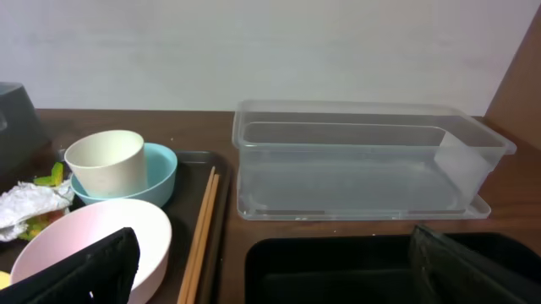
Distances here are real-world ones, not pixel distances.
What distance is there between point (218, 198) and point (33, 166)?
29.1 cm
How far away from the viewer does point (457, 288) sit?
6.7 cm
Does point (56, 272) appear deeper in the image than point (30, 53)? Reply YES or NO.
NO
